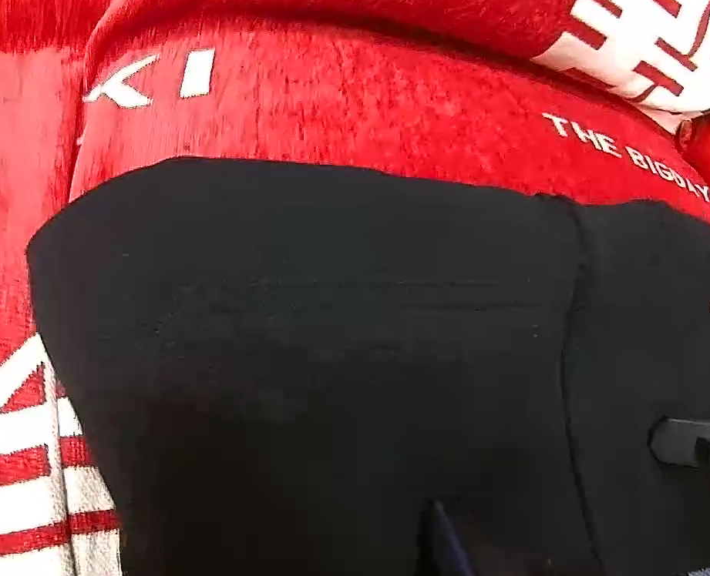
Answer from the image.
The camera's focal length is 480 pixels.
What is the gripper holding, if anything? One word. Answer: Nothing
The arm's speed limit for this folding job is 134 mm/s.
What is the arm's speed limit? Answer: The arm's speed limit is 134 mm/s.
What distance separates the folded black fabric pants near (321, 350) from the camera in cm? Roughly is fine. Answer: 12 cm.
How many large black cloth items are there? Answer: Just one
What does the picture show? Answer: A piece of black fabric lies on a red textile with white lettering and patterns.
